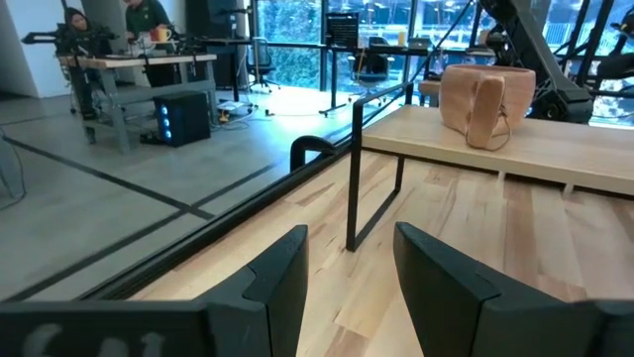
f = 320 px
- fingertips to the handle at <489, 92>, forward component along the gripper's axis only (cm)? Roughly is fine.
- Around 18 centimetres to go.
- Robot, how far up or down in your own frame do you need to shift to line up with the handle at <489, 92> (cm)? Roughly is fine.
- Looks like 3 centimetres up.
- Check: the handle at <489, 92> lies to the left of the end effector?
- No.
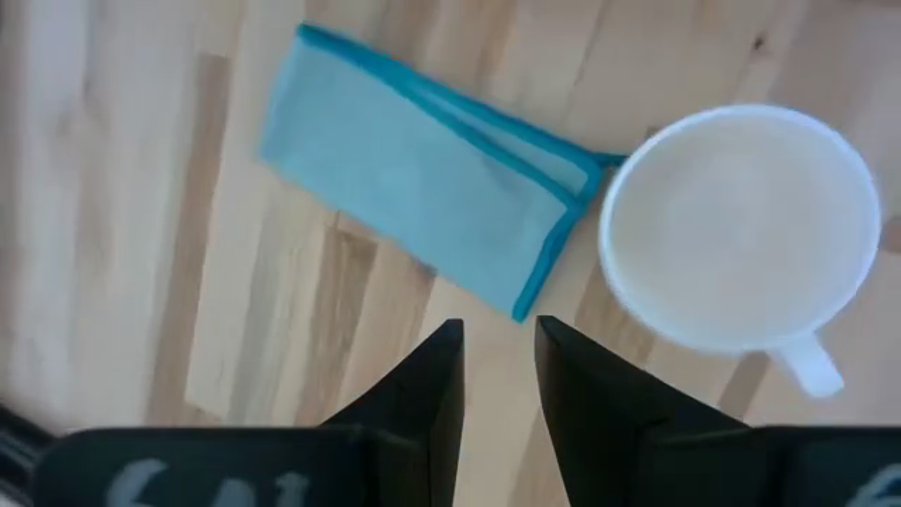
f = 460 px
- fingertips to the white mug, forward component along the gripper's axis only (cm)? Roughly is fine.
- Around 13 centimetres to go.
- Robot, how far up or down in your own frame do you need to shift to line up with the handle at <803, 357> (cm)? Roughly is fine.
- Looks like 7 centimetres down.
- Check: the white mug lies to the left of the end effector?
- No.
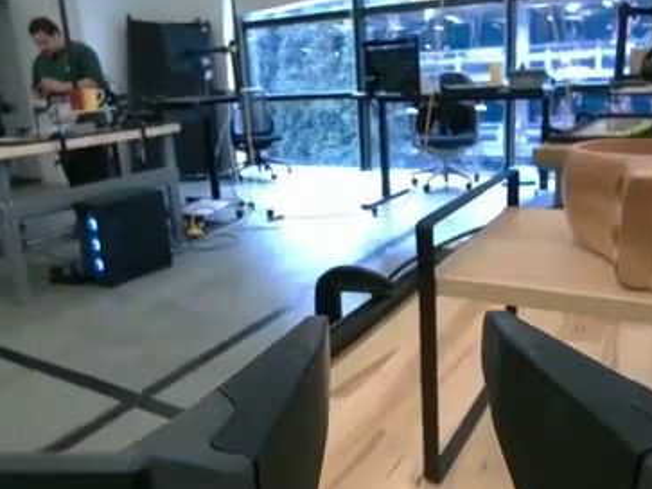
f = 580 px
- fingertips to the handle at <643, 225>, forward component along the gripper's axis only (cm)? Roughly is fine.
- Around 19 centimetres to go.
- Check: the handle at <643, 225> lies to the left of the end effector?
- No.
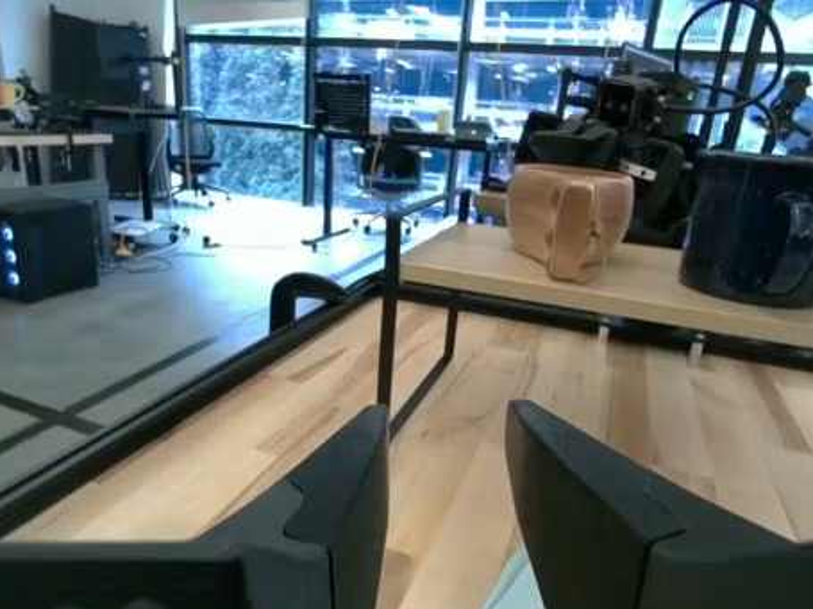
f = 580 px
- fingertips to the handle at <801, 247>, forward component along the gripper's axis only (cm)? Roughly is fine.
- Around 22 centimetres to go.
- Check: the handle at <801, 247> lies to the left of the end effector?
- No.
